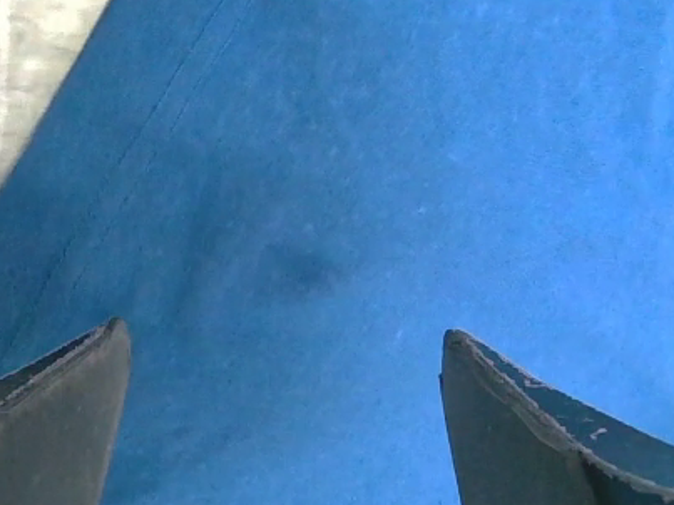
Is the cloth at <383, 104> within 0.59 in of the gripper's line of approach? Write 1 for yes and 0 for no.
0
Along the approach direction, how far must the gripper still advance to reach the cloth at <383, 104>?
3.0 in
